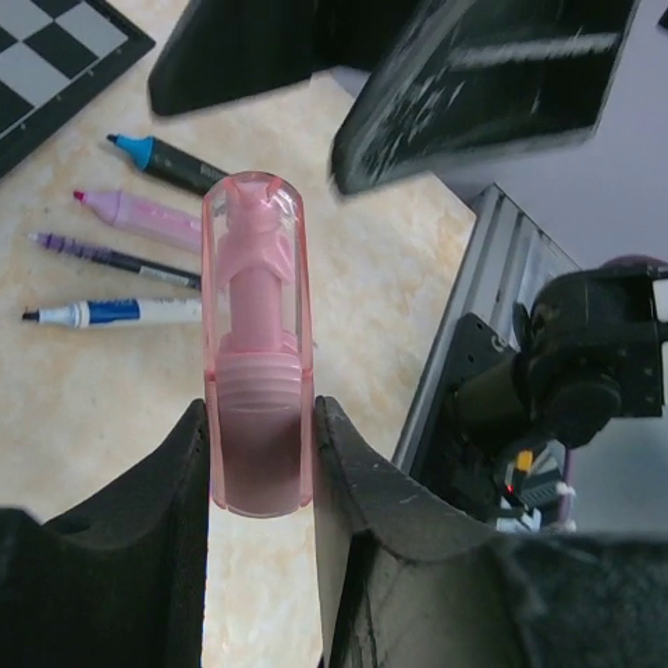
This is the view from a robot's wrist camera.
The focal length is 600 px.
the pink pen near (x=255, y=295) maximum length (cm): 7.4
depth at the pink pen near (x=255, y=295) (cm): 11.9
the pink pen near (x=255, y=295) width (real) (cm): 2.2
